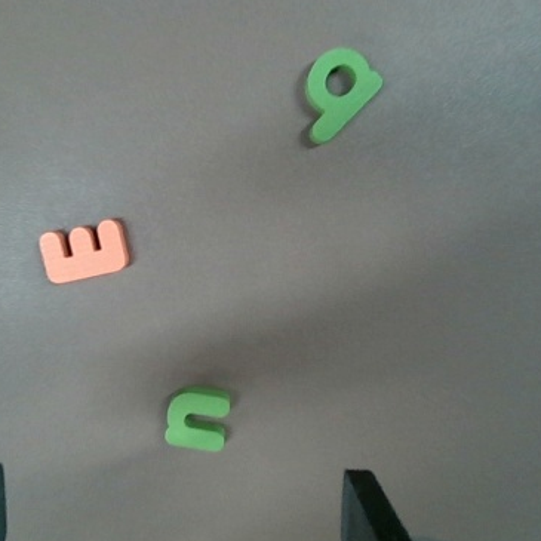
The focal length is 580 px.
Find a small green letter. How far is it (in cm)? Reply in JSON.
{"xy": [180, 418], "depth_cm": 23.1}
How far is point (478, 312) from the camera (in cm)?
23.0
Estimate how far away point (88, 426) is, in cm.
24.0
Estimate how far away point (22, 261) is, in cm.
23.0
